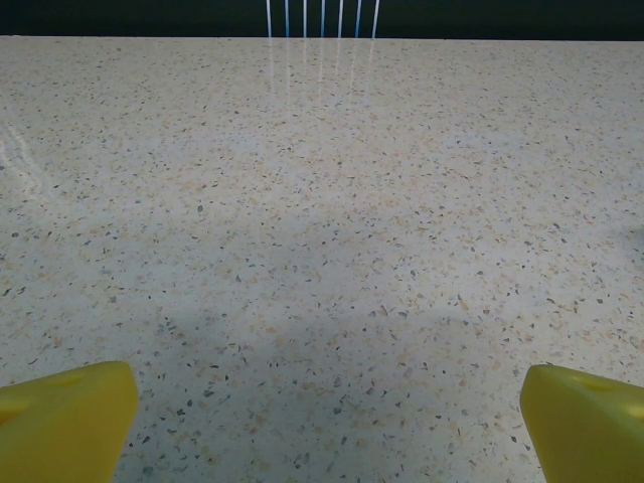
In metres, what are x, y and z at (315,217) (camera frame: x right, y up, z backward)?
(-0.004, 0.013, -0.229)

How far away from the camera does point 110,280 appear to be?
19.6 cm

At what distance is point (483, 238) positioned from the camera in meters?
0.223

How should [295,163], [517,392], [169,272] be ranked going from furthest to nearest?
[295,163] → [169,272] → [517,392]

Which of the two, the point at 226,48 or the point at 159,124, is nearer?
the point at 159,124

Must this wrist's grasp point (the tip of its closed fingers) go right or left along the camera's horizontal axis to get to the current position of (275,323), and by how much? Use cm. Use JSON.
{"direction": "left", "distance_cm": 2.3}

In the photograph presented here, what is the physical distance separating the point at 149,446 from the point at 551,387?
14.0cm

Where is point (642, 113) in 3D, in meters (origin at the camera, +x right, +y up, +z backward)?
(0.267, 0.106, -0.323)

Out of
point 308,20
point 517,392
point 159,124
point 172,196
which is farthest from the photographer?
point 308,20

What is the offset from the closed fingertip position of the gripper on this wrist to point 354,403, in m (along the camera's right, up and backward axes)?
(0.012, -0.032, -0.068)

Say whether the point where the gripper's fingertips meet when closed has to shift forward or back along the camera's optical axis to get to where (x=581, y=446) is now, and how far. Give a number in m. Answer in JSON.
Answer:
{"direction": "back", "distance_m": 0.020}

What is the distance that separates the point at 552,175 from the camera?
26.3 cm

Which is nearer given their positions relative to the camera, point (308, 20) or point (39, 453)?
point (39, 453)

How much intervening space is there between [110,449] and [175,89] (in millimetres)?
302

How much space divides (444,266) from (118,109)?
26.7cm

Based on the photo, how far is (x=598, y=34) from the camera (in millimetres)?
440

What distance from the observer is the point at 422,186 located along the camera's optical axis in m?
0.251

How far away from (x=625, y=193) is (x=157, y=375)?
296 mm

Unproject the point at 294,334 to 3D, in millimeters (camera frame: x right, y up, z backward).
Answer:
(-13, -43, -180)

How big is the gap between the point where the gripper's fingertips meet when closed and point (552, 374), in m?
0.049

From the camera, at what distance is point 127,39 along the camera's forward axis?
0.384m

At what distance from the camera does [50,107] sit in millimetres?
299

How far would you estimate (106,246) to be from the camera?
211 mm

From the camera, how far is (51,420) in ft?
0.220

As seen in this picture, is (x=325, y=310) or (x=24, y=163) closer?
(x=325, y=310)

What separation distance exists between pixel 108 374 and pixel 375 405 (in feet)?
0.360

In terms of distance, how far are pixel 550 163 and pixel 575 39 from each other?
0.276 meters
